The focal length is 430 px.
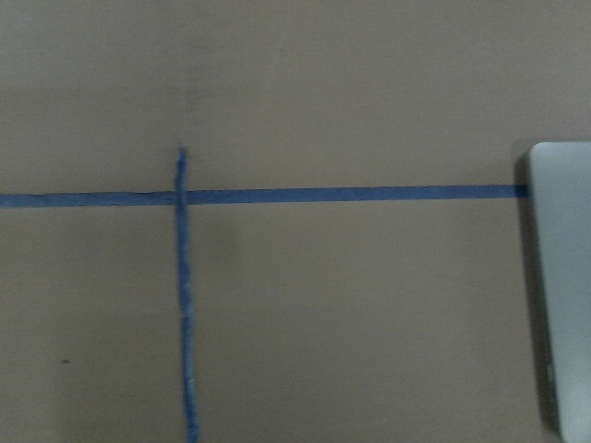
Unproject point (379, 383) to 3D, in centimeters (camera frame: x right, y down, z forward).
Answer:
(6.2, 11.7, 31.6)

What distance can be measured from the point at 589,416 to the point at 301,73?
13.14 inches

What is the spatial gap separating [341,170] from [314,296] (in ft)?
0.320

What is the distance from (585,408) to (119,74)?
43.1 centimetres

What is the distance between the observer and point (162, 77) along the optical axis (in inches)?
13.04

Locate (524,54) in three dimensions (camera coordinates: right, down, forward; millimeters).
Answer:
(177, -131, 331)

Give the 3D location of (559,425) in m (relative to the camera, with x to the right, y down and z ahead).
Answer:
(0.193, 0.148, 0.313)

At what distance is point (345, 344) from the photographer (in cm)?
31.8

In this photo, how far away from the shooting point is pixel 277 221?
0.324 meters

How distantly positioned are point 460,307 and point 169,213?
0.750 feet

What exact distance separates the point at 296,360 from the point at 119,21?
0.294m

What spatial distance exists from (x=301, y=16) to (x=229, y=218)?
167mm

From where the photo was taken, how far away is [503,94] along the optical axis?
329 millimetres

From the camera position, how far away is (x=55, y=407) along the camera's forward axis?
316 mm

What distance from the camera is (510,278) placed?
1.050 feet

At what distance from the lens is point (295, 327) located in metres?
0.319

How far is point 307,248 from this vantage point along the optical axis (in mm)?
322

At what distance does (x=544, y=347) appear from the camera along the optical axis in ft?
1.038
